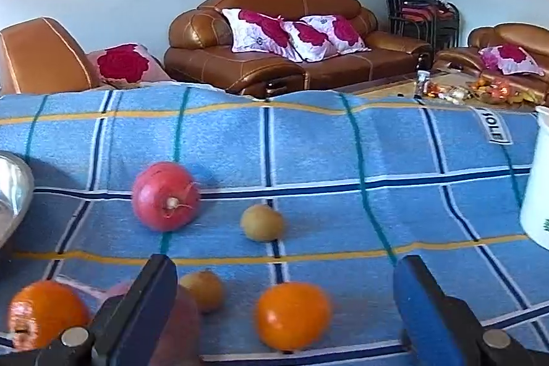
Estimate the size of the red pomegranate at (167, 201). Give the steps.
Actual size ≈ 4.8 cm
Endpoints: (144, 170), (185, 225)
Size in the image = √((185 − 144)² + (225 − 170)²) = 69 px
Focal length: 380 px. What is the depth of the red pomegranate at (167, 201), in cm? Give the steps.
Distance from the camera = focal length × actual size / size in the image = 380 × 4.8 / 69 = 26.4 cm
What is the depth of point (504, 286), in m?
0.217
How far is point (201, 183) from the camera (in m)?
0.311
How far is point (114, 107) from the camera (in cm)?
33.2
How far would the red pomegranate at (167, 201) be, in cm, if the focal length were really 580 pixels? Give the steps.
Distance from the camera = focal length × actual size / size in the image = 580 × 4.8 / 69 = 40.3 cm
